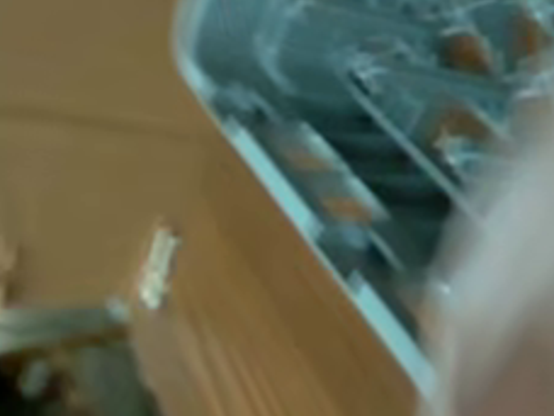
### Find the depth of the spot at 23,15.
approximately 40.9 centimeters

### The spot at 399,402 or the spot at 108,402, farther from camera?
the spot at 108,402

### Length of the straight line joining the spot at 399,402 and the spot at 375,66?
approximately 16.3 centimeters

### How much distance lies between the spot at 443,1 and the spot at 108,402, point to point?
approximately 194.7 centimeters

